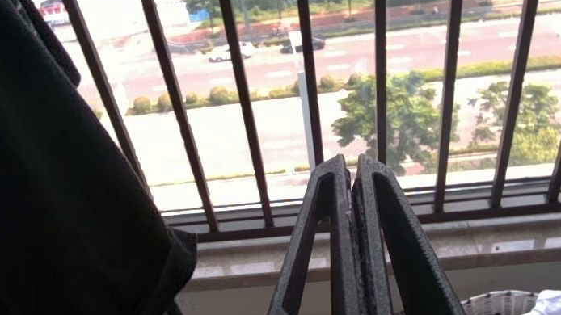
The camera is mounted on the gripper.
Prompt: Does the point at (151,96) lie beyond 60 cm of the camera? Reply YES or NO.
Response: YES.

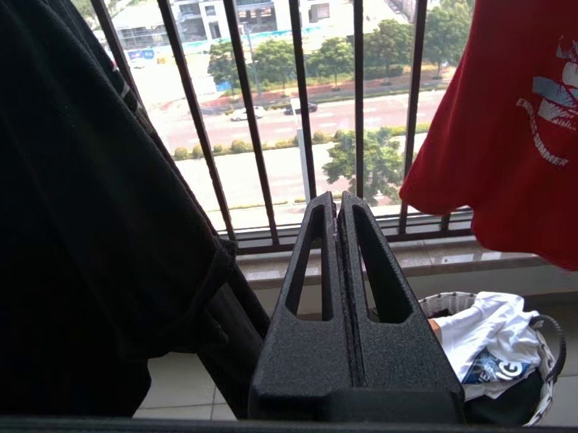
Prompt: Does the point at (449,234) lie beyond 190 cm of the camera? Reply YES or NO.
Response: NO.

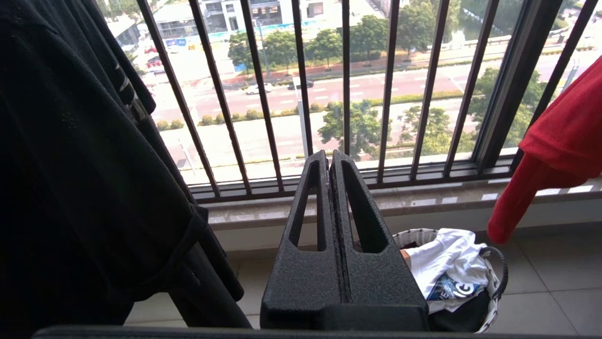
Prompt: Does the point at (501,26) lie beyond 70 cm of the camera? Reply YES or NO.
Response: YES.

